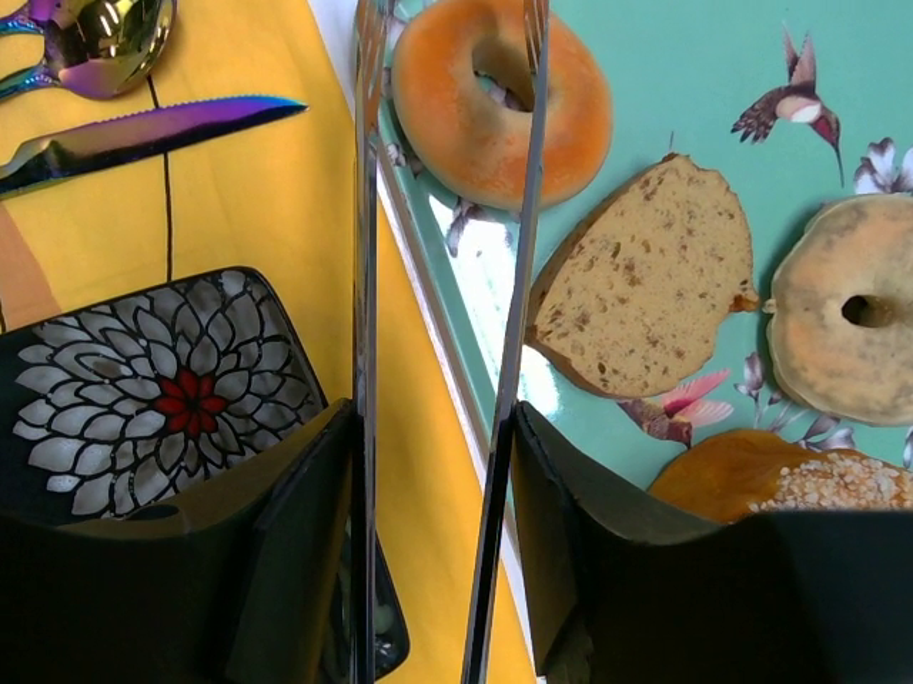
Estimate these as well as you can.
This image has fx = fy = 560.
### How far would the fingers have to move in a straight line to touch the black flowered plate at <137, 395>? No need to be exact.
16 cm

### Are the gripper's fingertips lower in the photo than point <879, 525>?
No

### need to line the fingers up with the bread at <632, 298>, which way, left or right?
Right

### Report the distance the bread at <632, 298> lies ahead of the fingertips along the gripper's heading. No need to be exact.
9 cm

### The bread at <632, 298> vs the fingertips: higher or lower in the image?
Higher

